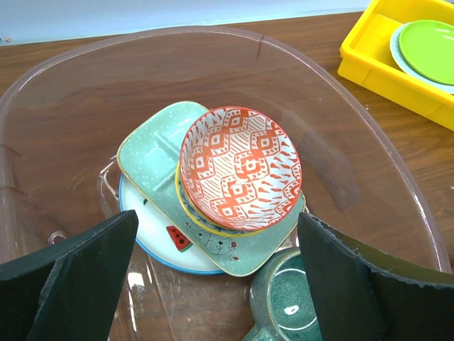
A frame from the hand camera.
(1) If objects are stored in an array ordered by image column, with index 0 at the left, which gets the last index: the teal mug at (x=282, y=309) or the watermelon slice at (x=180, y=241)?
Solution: The teal mug
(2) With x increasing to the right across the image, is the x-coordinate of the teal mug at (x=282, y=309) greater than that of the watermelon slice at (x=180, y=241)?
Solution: Yes
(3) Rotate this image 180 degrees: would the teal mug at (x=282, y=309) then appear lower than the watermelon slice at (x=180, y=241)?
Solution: No
